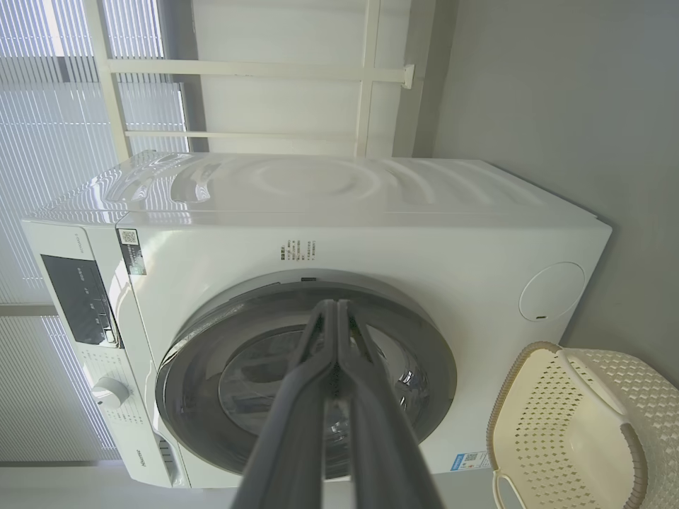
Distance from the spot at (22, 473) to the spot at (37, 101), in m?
Around 2.181 m
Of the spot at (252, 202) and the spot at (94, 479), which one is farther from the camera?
The spot at (94, 479)
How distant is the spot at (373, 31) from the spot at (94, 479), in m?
Around 2.724 m
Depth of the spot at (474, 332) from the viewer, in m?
Around 0.565 m
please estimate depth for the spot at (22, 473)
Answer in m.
Around 1.881 m
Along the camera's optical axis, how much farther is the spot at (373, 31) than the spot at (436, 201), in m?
Around 0.608 m
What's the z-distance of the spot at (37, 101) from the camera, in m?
Around 1.251 m
